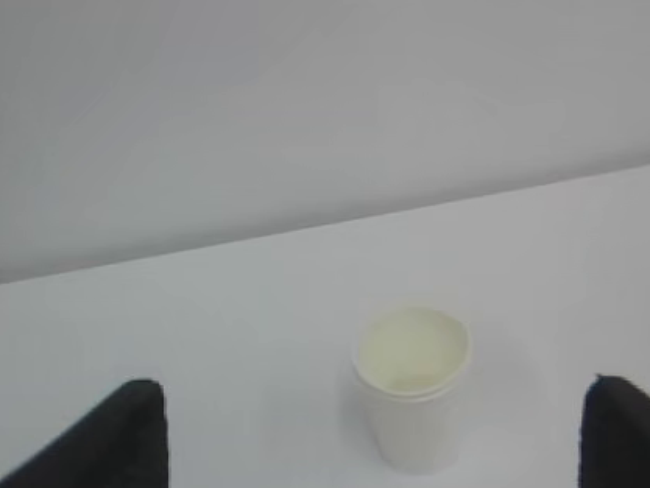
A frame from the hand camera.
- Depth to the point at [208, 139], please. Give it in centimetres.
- 65.4 centimetres
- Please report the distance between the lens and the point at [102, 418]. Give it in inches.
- 4.1 inches
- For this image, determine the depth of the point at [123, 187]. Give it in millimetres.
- 681 millimetres
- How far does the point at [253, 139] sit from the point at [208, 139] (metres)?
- 0.038 metres
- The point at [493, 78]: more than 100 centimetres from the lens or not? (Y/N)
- N
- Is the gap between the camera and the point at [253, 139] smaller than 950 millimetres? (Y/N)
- Y
